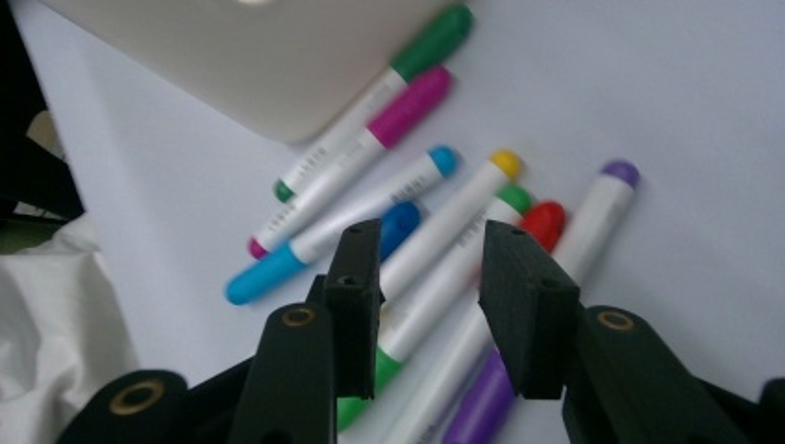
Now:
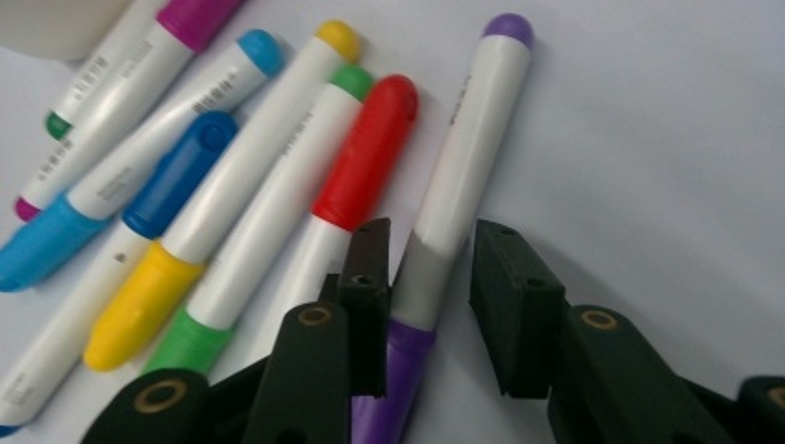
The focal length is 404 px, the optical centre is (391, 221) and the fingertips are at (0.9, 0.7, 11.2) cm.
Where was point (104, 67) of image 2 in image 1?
[324, 155]
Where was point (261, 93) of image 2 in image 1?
[438, 190]
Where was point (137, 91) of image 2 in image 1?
[346, 176]
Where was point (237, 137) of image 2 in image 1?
[424, 226]
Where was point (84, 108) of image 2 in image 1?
[305, 182]
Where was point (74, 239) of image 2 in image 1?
[289, 275]
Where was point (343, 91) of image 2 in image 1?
[508, 205]
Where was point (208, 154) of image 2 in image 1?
[400, 233]
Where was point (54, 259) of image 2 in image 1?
[273, 287]
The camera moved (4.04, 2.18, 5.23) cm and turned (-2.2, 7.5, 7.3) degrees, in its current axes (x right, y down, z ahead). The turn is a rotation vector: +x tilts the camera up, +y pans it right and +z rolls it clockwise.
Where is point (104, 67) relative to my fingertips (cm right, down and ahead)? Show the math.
Same point in image 1: (324, 155)
Lens distortion: small
Corrected for the turn = (324, 155) rotated by (2.2, -7.5, -7.3) degrees = (258, 149)
Shift in x = 258 - 104 = 154 px
Pixels from centre = 258 - 391 = -133 px
Depth = (focal length · move right - pixels from centre · move ahead) / shift = (404 · 4.04 - (-133) · 5.23) / 154 = (1632.16 - (-695.59)) / 154 = 2327.75 / 154 = 15.1 cm
Right of the camera ≈ -10.9 cm
Down from the camera ≈ -5.8 cm
From the fingertips = (right, down, depth) - fingertips = (-10.9, -5.8, 15.1) - (0.9, 0.7, 11.2) = (-11.8, -6.5, 3.9) cm
Would closing now pinch that exact spot? no
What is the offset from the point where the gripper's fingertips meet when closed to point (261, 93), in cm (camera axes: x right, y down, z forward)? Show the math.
Same point in image 1: (438, 190)
Lens distortion: small
Corrected for the turn = (438, 190) rotated by (2.2, -7.5, -7.3) degrees = (380, 172)
Shift in x = 380 - 261 = 119 px
Pixels from centre = 380 - 391 = -11 px
Depth = (focal length · move right - pixels from centre · move ahead) / shift = (404 · 4.04 - (-11) · 5.23) / 119 = (1632.16 - (-57.53)) / 119 = 1689.69 / 119 = 14.2 cm
Right of the camera = (x - centre x) · depth / focal length = (261 - 391) · 14.2 / 404 = -4.6 cm
Down from the camera = (y - centre y) · depth / focal length = (93 - 221) · 14.2 / 404 = -4.5 cm
From the fingertips = (right, down, depth) - fingertips = (-4.6, -4.5, 14.2) - (0.9, 0.7, 11.2) = (-5.5, -5.2, 3.0) cm
Would closing now pinch that exact spot? no
